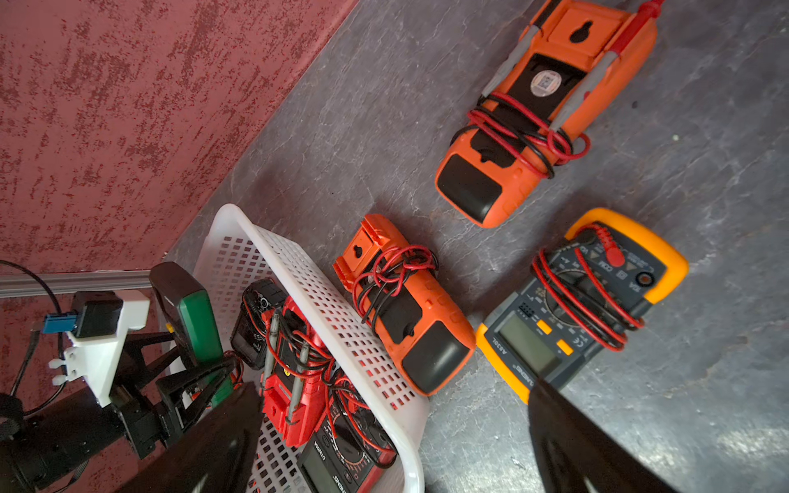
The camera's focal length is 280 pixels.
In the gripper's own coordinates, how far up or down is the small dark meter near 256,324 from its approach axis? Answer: Down by 6.9 in.
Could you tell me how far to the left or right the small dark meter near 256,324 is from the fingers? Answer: Left by 7.3 in.
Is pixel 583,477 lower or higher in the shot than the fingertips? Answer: Lower.
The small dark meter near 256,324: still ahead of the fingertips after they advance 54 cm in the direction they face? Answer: Nope.
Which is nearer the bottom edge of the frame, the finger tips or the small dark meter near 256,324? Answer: The finger tips.
